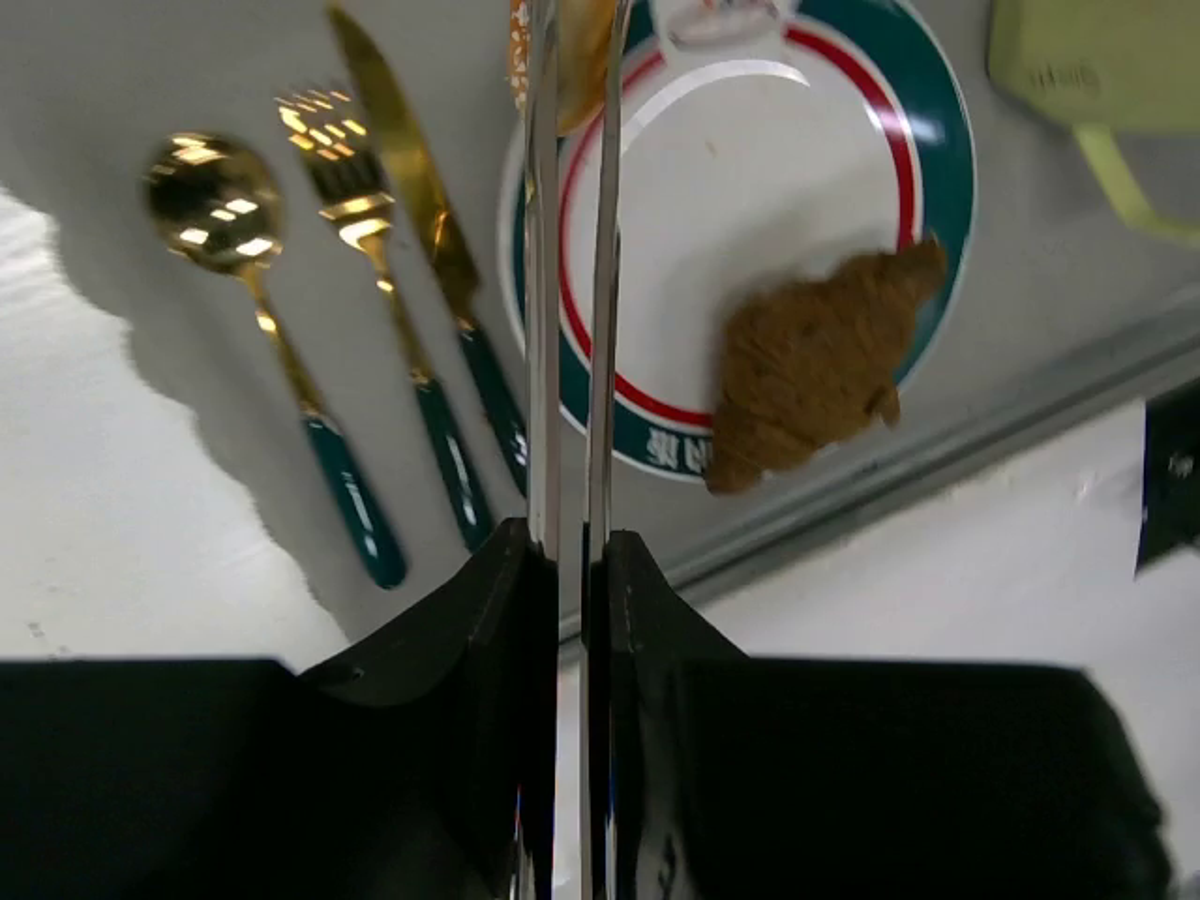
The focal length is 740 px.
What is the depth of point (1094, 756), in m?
0.03
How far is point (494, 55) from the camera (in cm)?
25.6
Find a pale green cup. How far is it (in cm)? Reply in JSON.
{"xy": [1097, 64], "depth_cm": 25.5}
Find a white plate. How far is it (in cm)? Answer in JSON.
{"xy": [938, 143], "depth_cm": 29.7}
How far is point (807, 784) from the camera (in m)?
0.03
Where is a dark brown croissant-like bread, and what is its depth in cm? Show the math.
Pixel: (816, 355)
Opposite edges: (786, 281), (854, 433)
Apparent size = √((854 - 786)² + (433 - 281)²) = 167 px
Real size ≈ 6.5 cm
Depth = focal length · real size / apparent size = 740 · 6.5 / 167 = 28.8 cm
